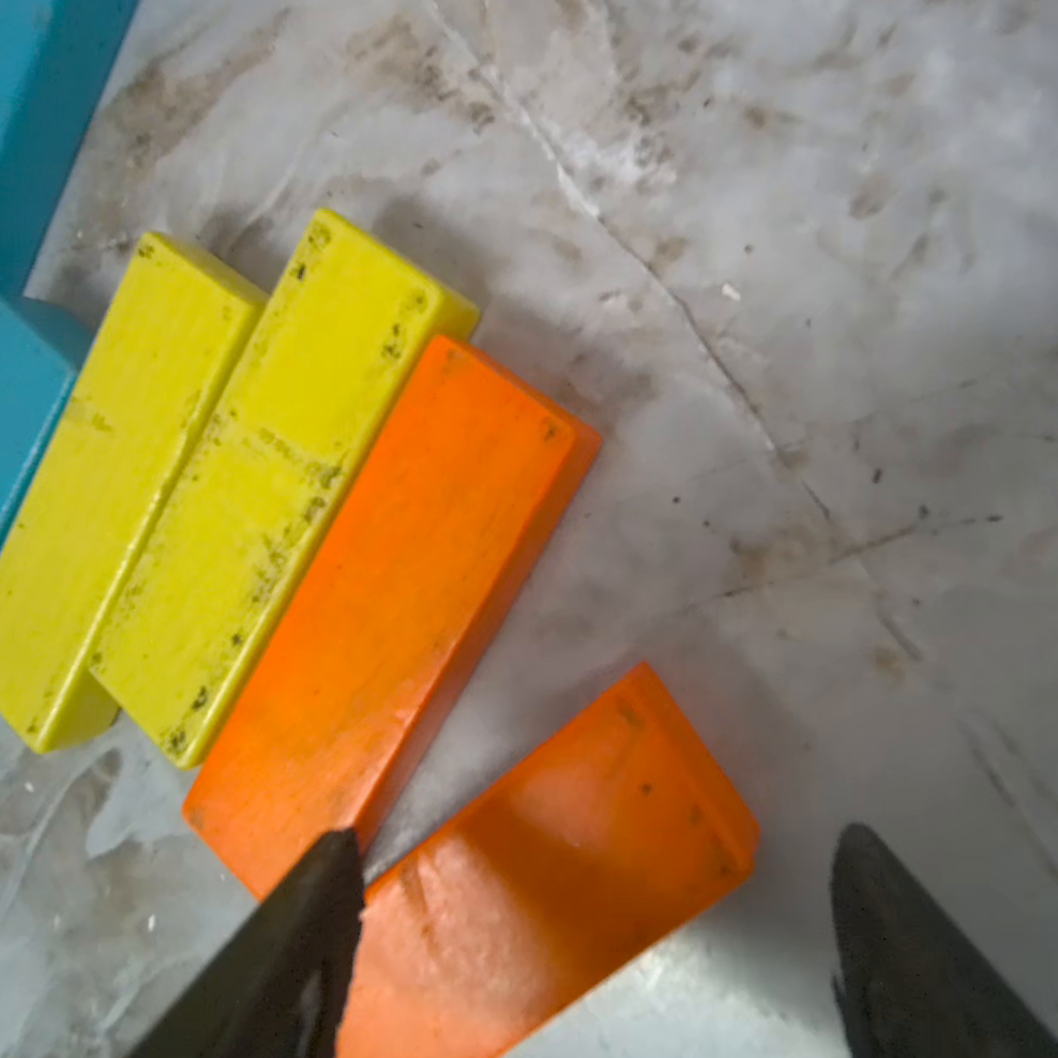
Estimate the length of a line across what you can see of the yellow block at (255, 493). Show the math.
Real size ≈ 9.0 cm
Edge pixels: (122, 706), (401, 260)
Size in pixels = √((401 - 122)² + (706 - 260)²) = 526 px
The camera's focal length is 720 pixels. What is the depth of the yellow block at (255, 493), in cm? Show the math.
Distance from the camera = focal length × real size / size in pixels = 720 × 9.0 / 526 = 12.3 cm
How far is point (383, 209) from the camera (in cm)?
13.2
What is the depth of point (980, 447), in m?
0.101
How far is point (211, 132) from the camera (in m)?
0.146
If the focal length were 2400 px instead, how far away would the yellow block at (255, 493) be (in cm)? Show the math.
Distance from the camera = focal length × real size / size in pixels = 2400 × 9.0 / 526 = 41.1 cm
